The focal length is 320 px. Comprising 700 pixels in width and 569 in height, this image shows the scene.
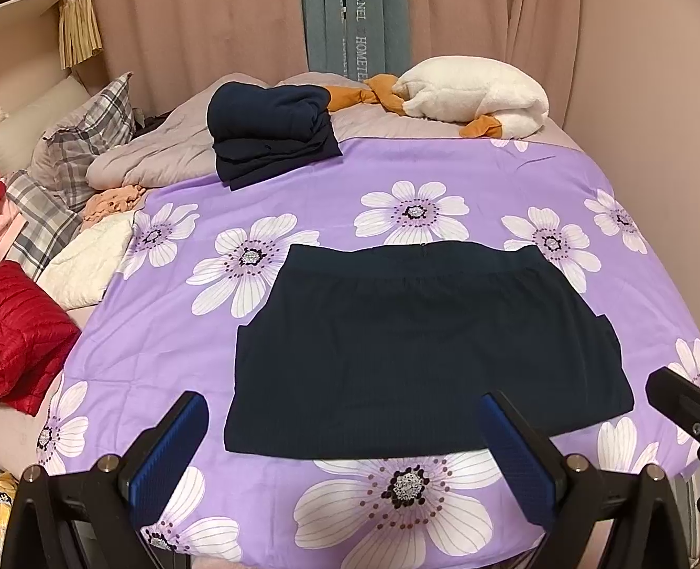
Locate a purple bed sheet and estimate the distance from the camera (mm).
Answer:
(325, 196), 670 mm

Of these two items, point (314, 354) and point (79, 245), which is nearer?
point (314, 354)

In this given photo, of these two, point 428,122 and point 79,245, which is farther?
point 428,122

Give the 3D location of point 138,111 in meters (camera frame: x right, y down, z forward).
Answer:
(-0.974, -0.819, 1.093)

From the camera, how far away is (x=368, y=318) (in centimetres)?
43.0

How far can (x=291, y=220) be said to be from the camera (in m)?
0.621

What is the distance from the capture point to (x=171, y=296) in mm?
498

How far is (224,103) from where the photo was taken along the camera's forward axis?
0.662 metres

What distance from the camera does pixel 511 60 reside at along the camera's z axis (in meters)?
1.072

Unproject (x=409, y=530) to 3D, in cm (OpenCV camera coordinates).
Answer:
(6.4, 25.4, 25.8)

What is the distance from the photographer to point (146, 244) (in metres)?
0.605

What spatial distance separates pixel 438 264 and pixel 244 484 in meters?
0.403

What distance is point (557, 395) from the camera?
335 millimetres

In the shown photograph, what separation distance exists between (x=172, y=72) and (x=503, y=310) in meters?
1.598

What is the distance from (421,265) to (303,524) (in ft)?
1.265

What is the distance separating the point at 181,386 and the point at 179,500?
161mm

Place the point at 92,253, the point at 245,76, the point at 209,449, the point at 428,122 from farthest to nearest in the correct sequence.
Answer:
the point at 245,76 → the point at 428,122 → the point at 92,253 → the point at 209,449

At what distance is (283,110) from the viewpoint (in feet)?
2.186

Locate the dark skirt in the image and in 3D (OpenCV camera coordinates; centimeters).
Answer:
(414, 348), at (8.2, 8.0, 39.8)
